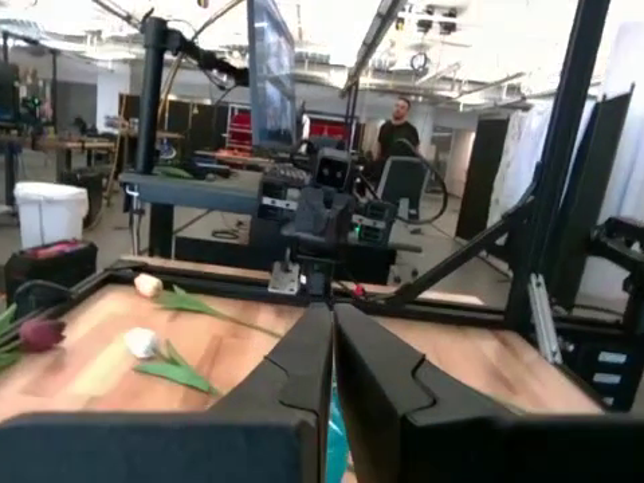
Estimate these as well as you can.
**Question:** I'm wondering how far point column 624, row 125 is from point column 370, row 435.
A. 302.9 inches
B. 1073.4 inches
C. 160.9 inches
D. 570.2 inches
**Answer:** C.

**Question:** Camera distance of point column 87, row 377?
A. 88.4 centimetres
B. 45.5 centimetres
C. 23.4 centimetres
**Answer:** B.

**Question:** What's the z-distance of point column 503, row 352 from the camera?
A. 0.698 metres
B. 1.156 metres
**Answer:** A.

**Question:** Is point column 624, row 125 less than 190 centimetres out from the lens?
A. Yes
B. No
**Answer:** B.

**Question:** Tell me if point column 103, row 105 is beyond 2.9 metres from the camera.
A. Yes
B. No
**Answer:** A.

